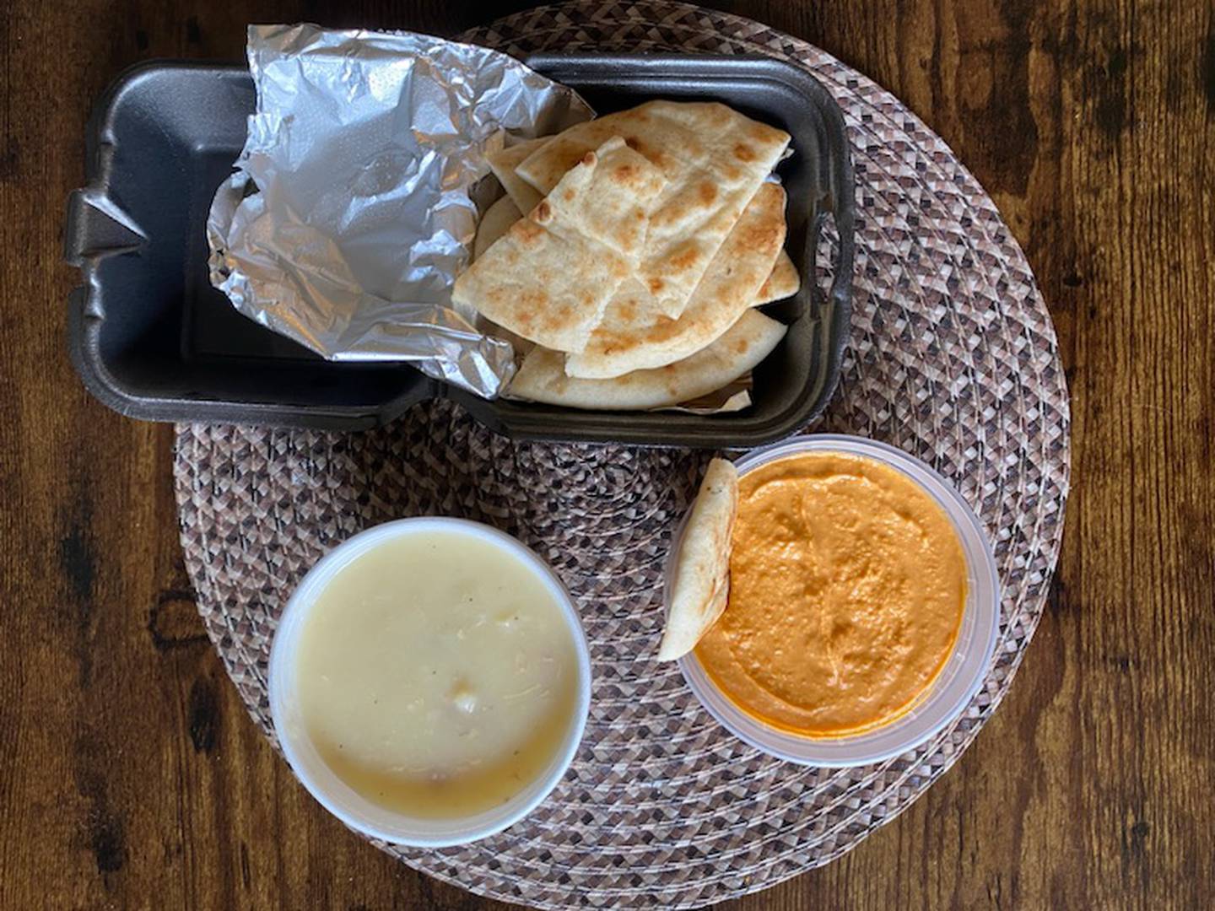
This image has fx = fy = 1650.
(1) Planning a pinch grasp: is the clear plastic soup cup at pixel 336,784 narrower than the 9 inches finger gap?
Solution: Yes
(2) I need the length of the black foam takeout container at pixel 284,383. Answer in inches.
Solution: Roughly 11.4 inches
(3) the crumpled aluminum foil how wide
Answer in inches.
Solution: Roughly 4.9 inches
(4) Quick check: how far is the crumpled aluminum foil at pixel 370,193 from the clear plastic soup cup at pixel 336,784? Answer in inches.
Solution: Roughly 8.7 inches
